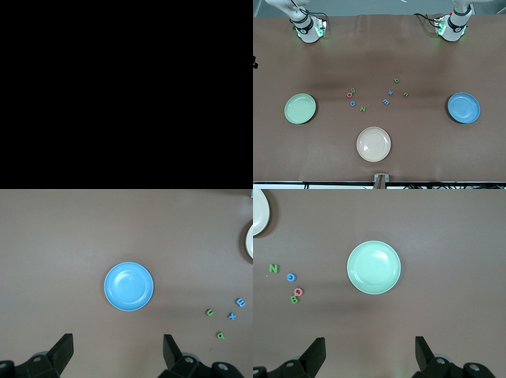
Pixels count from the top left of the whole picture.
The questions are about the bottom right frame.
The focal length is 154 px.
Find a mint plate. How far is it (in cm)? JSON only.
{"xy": [373, 267], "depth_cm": 58.6}
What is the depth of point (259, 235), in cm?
57.8
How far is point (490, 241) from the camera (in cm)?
56.4
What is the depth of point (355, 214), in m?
0.560
